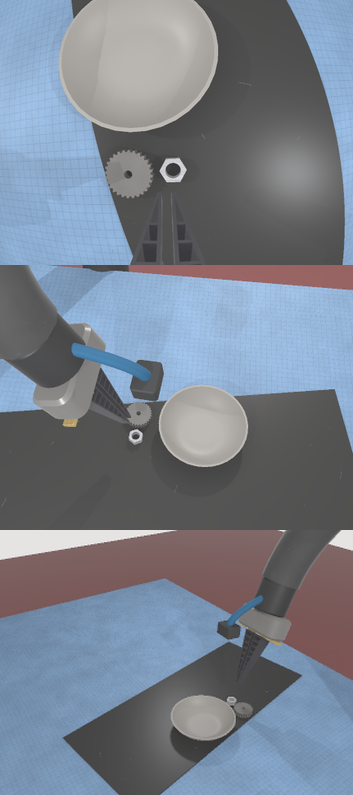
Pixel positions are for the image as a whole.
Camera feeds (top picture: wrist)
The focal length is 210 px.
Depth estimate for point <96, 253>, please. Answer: around 18.2 centimetres
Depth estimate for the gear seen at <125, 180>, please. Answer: around 17.0 centimetres
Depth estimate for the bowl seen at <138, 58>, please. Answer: around 17.9 centimetres
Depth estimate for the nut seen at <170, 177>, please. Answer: around 17.2 centimetres
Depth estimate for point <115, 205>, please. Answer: around 18.0 centimetres
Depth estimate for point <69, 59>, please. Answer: around 16.0 centimetres
